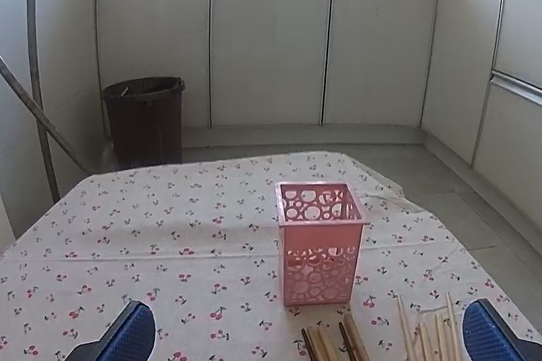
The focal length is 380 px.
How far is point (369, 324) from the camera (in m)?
0.35
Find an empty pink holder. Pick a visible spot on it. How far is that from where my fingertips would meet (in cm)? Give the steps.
Where the fingertips would meet: pixel (309, 298), depth ≈ 13.1 cm
Empty pink holder: pixel (321, 244), depth ≈ 33.2 cm
Ahead = object depth − fingertip depth = 33.2 − 13.1 = 20.1 cm
Right of the fingertips ≈ 1.0 cm
Down from the fingertips ≈ 0.5 cm
Total distance = √(ahead² + right² + down²) = √(20.1² + 1.0² + 0.5²) = 20.1 cm
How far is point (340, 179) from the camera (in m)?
0.60
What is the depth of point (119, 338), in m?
0.08
